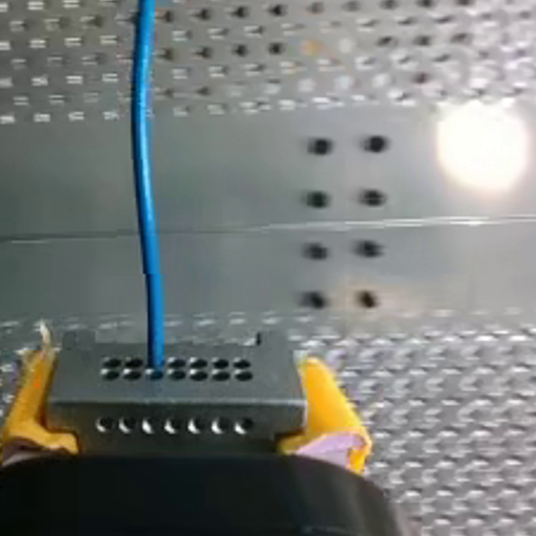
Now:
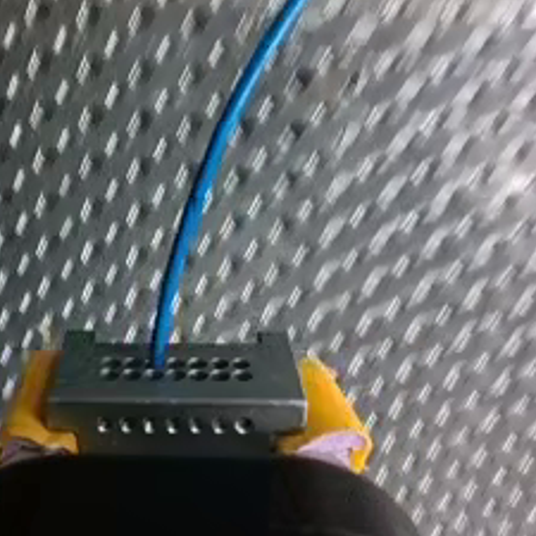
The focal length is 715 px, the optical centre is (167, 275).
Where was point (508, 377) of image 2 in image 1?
out of view
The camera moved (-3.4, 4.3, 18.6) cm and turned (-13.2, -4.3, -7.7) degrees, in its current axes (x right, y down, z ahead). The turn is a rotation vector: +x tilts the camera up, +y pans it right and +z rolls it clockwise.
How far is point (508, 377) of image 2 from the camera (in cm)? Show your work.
Match in image 1: out of view, so can't triangulate
Estimated depth ≈ 30.5 cm
